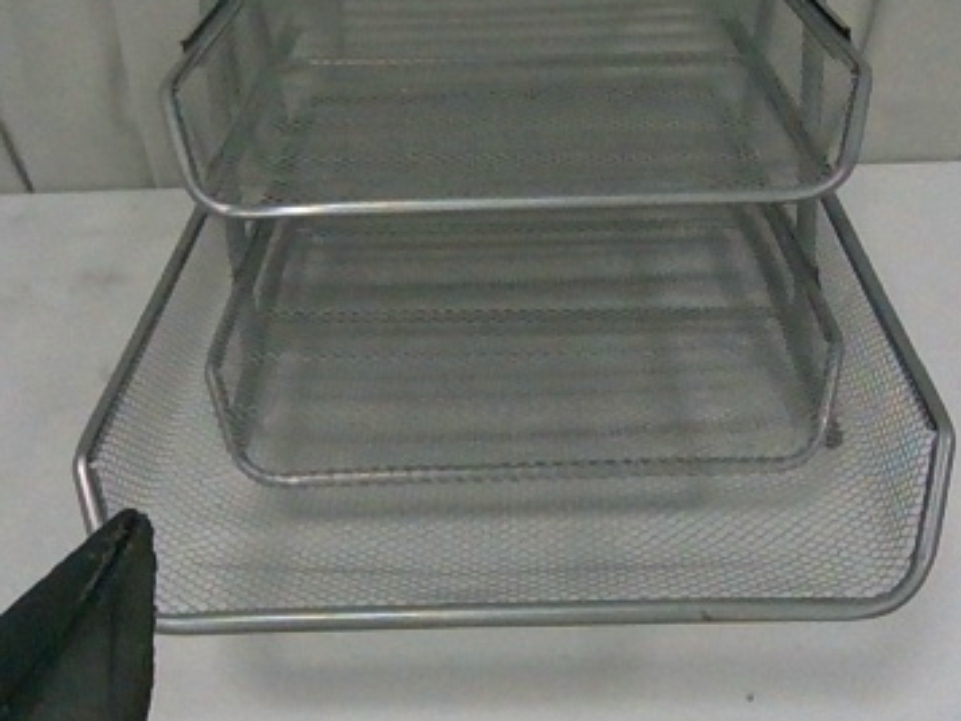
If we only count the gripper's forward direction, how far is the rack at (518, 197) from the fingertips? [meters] 0.252 m
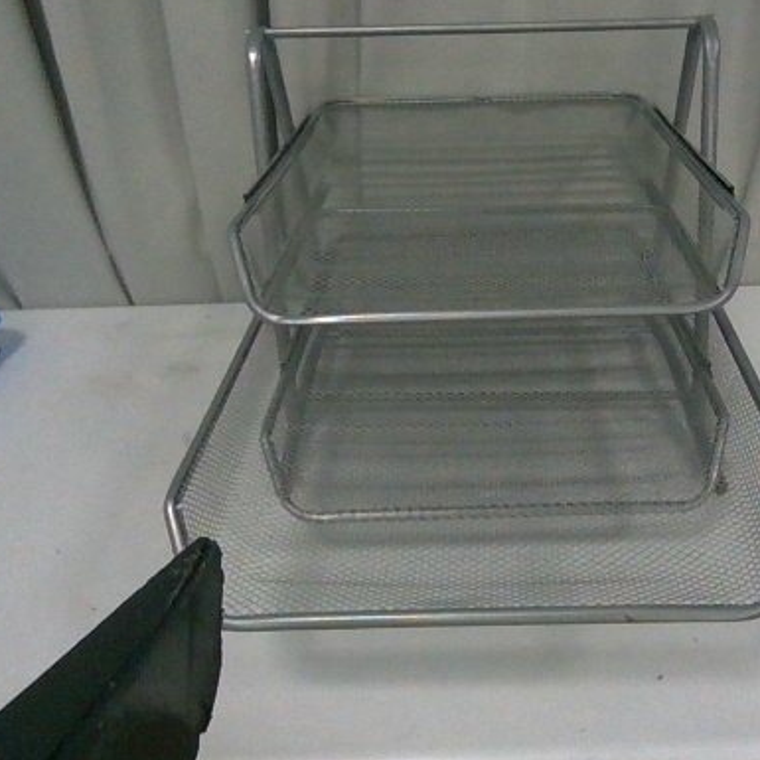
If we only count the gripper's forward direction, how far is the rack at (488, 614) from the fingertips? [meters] 0.142 m
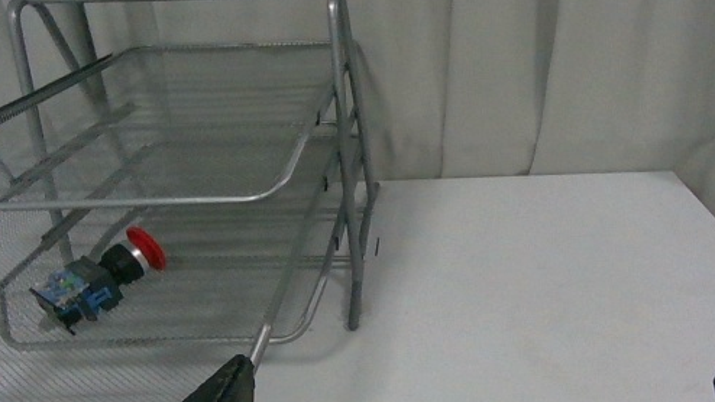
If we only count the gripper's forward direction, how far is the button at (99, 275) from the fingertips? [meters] 0.237 m
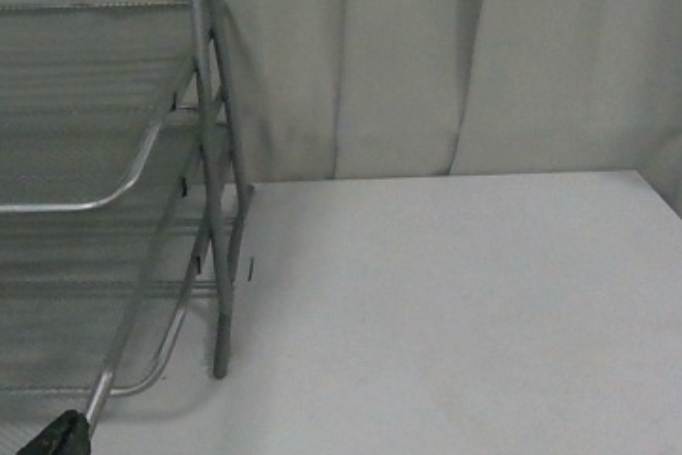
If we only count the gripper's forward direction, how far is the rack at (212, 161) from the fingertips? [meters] 0.383 m
